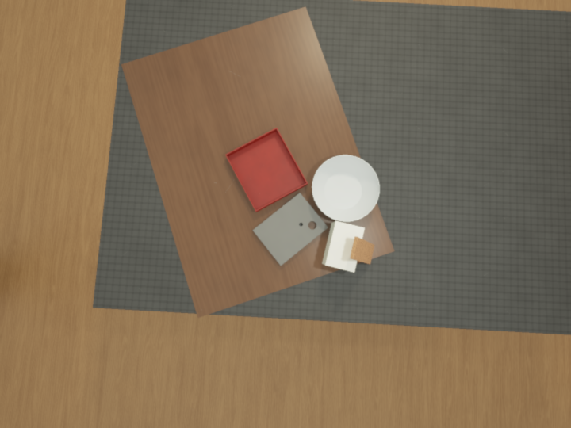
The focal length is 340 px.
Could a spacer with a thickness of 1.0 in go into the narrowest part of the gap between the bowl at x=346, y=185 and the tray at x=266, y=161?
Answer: no
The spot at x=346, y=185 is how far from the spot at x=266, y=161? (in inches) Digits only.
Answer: 7.1
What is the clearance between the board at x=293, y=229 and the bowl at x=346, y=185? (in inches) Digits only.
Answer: 0.7
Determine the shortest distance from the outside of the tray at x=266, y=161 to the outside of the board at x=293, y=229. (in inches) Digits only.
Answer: 0.3
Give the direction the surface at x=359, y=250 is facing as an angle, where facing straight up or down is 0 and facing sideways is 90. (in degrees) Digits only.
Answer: 59
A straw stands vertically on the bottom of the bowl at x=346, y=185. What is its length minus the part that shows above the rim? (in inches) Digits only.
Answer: 1.4
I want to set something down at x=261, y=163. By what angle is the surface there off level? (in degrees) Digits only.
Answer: 0
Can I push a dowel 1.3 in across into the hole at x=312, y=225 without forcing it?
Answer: no
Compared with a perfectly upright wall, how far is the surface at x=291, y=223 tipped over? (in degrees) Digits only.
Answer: 90
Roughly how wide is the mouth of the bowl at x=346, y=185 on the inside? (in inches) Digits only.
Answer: 5.3
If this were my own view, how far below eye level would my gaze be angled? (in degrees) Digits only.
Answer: 84
